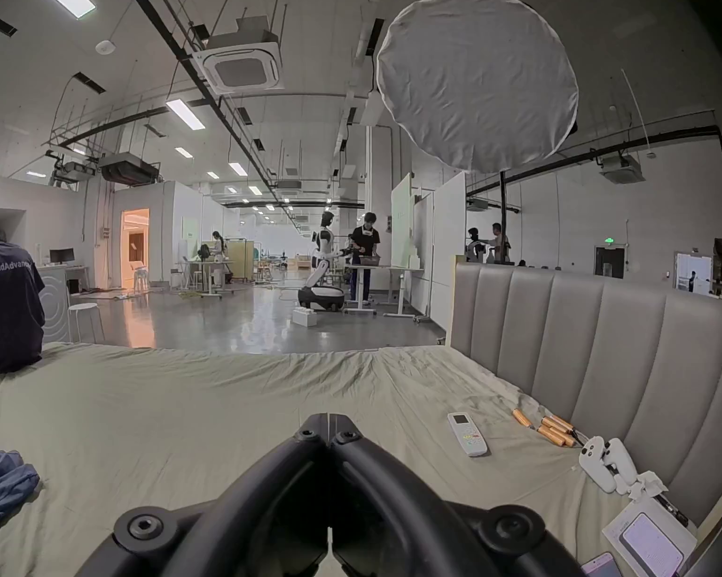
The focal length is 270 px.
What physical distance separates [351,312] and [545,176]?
7975 millimetres

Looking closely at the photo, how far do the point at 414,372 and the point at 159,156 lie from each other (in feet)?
27.467

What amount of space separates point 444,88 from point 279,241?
260.20 inches

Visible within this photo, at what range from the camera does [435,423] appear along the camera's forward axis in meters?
0.540

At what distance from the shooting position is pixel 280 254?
22.813 feet

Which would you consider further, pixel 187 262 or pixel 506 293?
pixel 187 262

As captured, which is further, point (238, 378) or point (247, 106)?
point (247, 106)

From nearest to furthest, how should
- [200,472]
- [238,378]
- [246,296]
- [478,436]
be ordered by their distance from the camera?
[200,472], [478,436], [238,378], [246,296]

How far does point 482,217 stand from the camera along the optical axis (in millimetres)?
9061

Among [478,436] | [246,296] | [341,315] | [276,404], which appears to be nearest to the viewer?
[478,436]

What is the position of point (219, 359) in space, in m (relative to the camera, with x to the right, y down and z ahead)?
(-0.490, 0.246, 0.817)

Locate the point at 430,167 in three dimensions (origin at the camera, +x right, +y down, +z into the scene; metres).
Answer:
(1.969, -3.343, 6.810)

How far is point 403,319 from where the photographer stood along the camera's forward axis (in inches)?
148.31

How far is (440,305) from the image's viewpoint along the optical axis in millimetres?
3202

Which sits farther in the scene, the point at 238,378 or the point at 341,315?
the point at 341,315

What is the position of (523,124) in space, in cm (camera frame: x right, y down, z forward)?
(66.7, -65.7, 82.2)

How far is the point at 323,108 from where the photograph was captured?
19.215 feet

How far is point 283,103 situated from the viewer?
5608 millimetres

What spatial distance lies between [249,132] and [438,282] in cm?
678.5

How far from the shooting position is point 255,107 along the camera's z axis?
220.03 inches

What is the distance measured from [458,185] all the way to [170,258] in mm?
6661

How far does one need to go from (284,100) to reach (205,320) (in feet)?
18.849

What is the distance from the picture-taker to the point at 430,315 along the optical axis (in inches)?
139.60
